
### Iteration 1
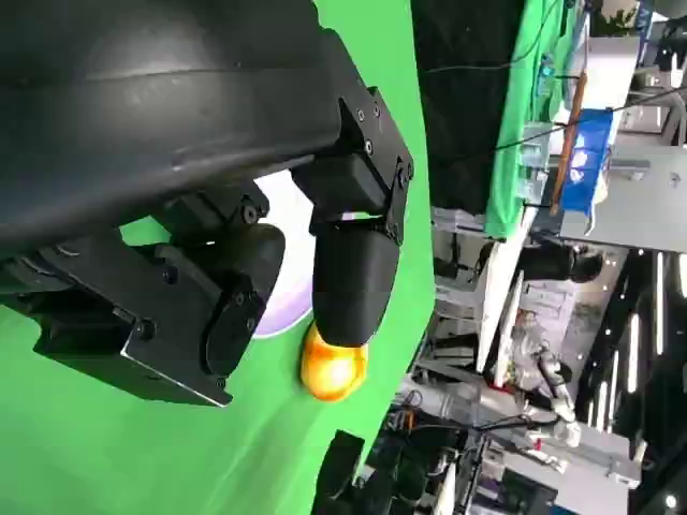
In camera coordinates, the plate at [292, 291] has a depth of 37 centimeters.
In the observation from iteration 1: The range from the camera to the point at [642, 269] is 422 centimeters.
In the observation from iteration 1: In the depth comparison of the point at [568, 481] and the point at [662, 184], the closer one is the point at [662, 184].

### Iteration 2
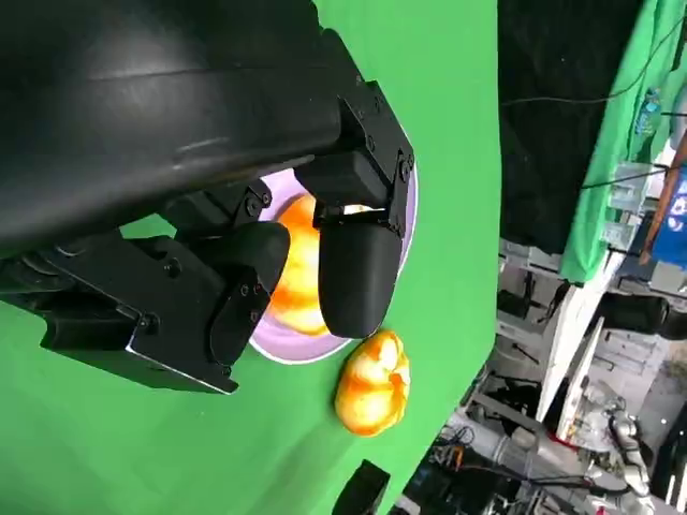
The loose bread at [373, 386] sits 40 centimeters from the camera.
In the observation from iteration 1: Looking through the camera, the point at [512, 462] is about 331 centimeters away.
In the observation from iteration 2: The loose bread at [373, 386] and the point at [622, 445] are 271 centimeters apart.
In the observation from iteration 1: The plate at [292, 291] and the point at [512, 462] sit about 359 centimeters from each other.
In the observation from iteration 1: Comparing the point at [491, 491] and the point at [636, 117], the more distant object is the point at [636, 117].
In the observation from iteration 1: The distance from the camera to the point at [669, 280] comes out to 379 centimeters.
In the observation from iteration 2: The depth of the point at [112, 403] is 23 centimeters.
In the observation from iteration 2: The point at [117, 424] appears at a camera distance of 24 centimeters.
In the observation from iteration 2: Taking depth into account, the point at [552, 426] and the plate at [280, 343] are 302 centimeters apart.
